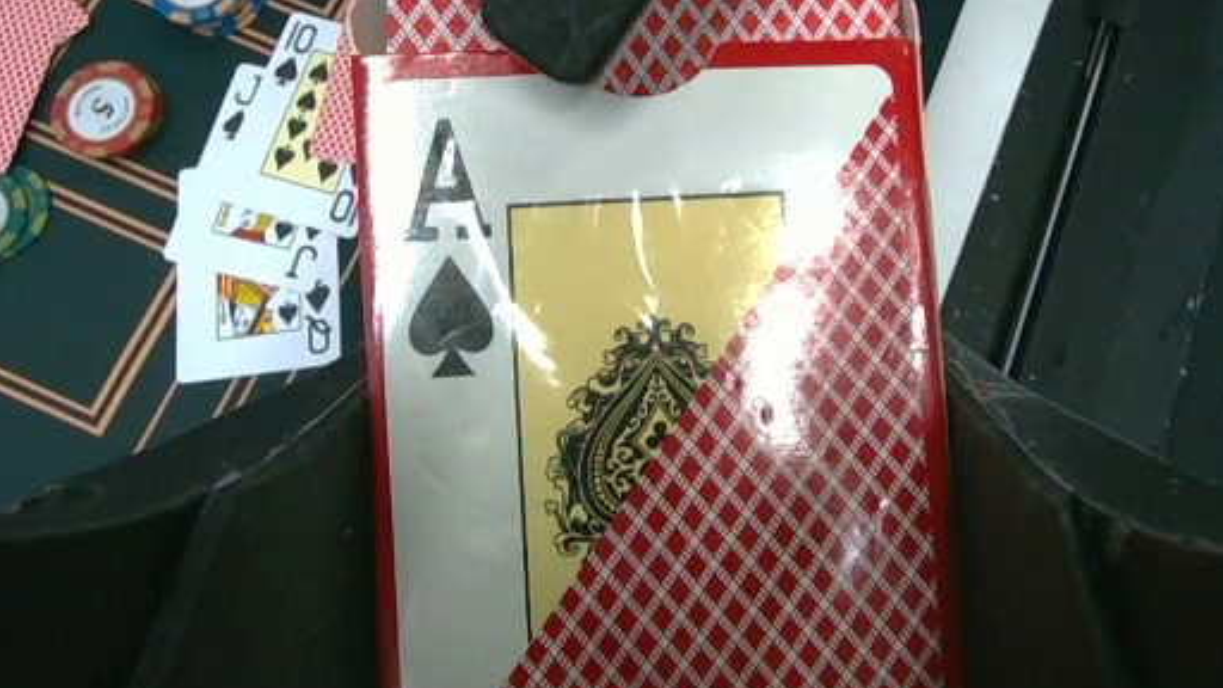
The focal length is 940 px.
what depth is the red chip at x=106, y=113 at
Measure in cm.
Roughly 37.3 cm.
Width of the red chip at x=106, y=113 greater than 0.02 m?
Yep.
